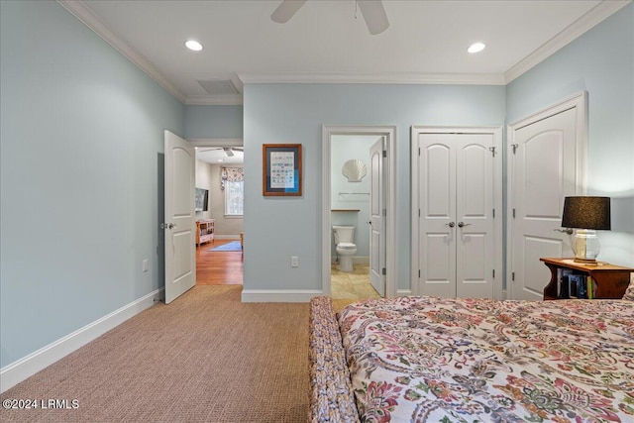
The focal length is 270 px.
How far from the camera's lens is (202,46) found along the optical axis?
2621 mm

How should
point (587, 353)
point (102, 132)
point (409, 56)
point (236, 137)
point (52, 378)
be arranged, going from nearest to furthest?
point (587, 353) → point (52, 378) → point (102, 132) → point (409, 56) → point (236, 137)

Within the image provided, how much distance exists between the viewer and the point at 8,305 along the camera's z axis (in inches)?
64.6

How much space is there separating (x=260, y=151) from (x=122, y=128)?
1.34 meters

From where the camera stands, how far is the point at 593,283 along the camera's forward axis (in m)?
1.91

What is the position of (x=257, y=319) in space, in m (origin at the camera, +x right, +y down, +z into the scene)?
(-0.59, 1.07, 2.69)

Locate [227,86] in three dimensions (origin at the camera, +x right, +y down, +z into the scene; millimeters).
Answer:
(-1137, -1583, 3453)

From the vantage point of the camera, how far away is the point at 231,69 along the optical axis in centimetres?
305

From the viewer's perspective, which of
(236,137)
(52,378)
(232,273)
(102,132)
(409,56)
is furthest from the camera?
(232,273)

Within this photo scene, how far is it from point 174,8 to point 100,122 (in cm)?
114

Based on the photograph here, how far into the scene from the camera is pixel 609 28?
2.05 metres

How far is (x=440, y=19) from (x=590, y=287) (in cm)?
234

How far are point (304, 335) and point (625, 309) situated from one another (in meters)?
1.97

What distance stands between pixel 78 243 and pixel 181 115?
2.28 m

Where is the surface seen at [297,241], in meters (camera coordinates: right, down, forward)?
(-0.23, 0.35, 3.19)

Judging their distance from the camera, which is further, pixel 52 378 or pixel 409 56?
pixel 409 56

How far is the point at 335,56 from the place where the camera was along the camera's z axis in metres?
2.81

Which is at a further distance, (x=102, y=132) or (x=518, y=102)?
(x=518, y=102)

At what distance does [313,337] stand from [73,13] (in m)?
2.90

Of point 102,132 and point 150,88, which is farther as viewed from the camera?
point 150,88

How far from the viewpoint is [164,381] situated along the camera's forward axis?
173 centimetres

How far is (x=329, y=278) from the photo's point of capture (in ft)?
10.4

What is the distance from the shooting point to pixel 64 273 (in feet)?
6.59
